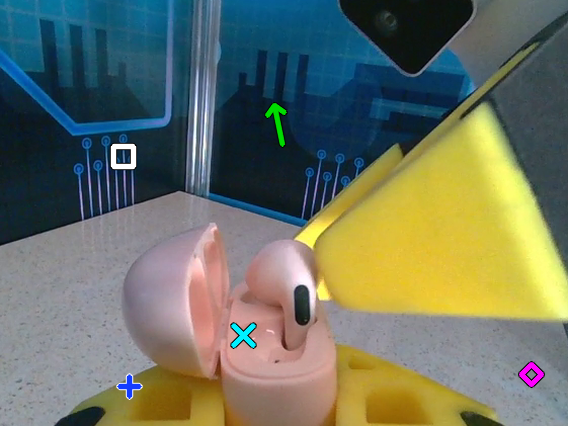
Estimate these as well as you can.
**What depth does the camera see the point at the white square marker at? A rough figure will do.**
27 in.

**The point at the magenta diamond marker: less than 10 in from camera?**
Nope.

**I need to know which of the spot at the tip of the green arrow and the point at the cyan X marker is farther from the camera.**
The spot at the tip of the green arrow.

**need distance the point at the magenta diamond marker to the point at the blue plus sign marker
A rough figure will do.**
18 in.

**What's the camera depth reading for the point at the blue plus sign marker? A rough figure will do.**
3 in.

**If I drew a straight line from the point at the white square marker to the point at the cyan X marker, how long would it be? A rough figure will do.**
27 in.

